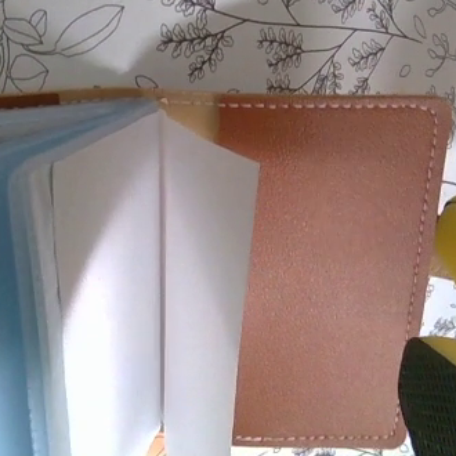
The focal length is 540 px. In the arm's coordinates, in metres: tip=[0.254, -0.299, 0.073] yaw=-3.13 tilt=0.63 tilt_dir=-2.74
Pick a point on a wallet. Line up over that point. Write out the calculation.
Wallet: at (303, 199)
Going straight down, the gripper lands at: (122, 307)
Gap right in the picture ≈ 0.050 m
Gap up in the picture ≈ 0.015 m
Picture right, in the arm's axes = (cos(yaw), sin(yaw)) = (cos(-3.13), sin(-3.13)) = (-1.000, -0.012)
Picture up, in the arm's axes = (-sin(yaw), cos(yaw)) = (0.012, -1.000)
Move = gap right * picture right + gap up * picture up = 0.050 * (-1.000, -0.012) + 0.015 * (0.012, -1.000) = (-0.050, -0.016) m
Goal = tip + move = (0.254, -0.299) + (-0.050, -0.016) = (0.204, -0.315) m
Length of the move = sqrt((-0.050)^2 + (-0.016)^2) = 0.052 m
Already lined up (within 0.02 m)? 0.052 >= 0.02, so no
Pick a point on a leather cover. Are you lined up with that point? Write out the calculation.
Leather cover: at (351, 165)
Going straight down, the gripper lands at: (122, 307)
Gap right in the picture ≈ 0.060 m
Gap up in the picture ≈ 0.024 m
Picture right, in the arm's axes = (cos(yaw), sin(yaw)) = (cos(-3.13), sin(-3.13)) = (-1.000, -0.012)
Picture up, in the arm's axes = (-sin(yaw), cos(yaw)) = (0.012, -1.000)
Move = gap right * picture right + gap up * picture up = 0.060 * (-1.000, -0.012) + 0.024 * (0.012, -1.000) = (-0.060, -0.025) m
Goal = tip + move = (0.254, -0.299) + (-0.060, -0.025) = (0.194, -0.324) m
Length of the move = sqrt((-0.060)^2 + (-0.025)^2) = 0.065 m
Lined up (within 0.02 m)? 0.065 >= 0.02, so no
